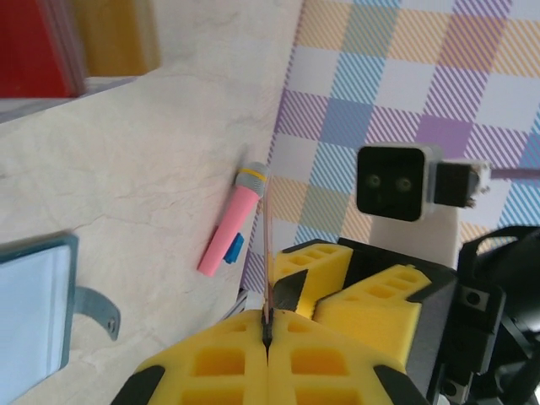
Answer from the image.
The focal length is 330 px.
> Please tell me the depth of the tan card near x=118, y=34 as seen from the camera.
Its depth is about 13.0 centimeters.
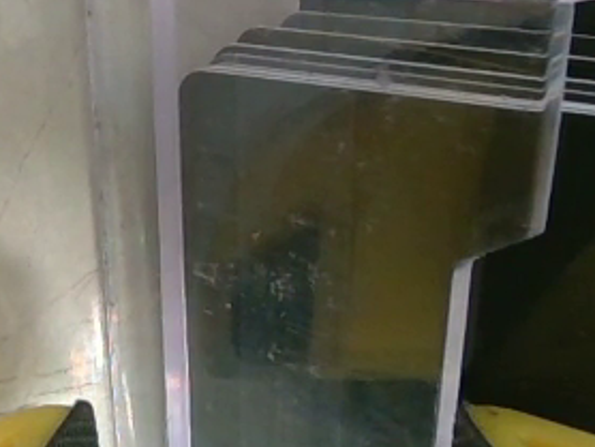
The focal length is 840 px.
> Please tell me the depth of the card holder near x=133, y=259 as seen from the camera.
Its depth is about 10.5 centimeters.
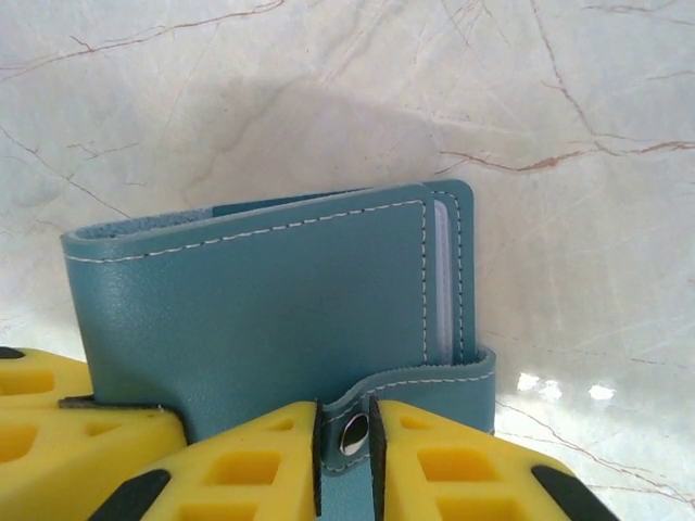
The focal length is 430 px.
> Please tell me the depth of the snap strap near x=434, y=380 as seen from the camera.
Its depth is about 9.6 centimeters.
